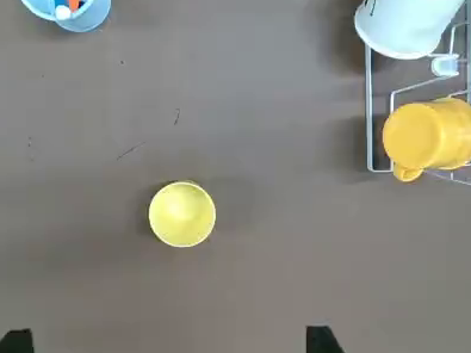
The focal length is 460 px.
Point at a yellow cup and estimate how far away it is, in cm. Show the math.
Pixel: (438, 135)
Opposite edges: (424, 103), (442, 168)
Size in the image = sqrt((442 - 424)^2 + (168 - 103)^2) = 67 px
Actual size ≈ 6.8 cm
Distance = focal length * actual size / size in the image = 460 * 6.8 / 67 = 46.7 cm
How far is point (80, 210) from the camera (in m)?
0.612
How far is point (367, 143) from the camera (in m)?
0.592
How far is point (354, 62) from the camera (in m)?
0.581
